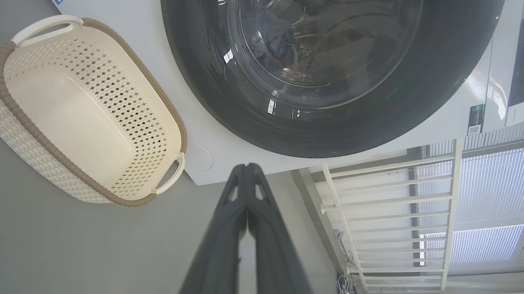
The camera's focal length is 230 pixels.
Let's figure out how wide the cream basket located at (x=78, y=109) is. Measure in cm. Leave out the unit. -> 28.4
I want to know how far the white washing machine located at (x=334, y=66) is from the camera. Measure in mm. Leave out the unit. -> 409
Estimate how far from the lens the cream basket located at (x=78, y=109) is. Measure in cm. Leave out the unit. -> 43.1
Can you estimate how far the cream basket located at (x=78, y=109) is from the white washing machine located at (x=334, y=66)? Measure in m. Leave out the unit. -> 0.495
